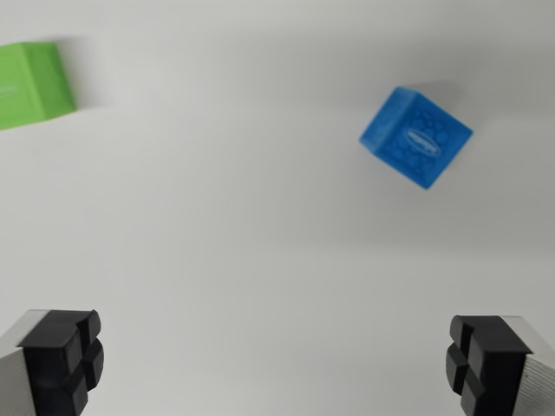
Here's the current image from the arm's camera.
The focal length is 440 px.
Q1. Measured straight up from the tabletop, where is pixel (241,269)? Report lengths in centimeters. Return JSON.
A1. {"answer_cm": 0.0}

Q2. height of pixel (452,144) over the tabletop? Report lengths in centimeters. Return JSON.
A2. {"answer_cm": 4.9}

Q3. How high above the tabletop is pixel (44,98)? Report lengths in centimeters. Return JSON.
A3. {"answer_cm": 4.2}

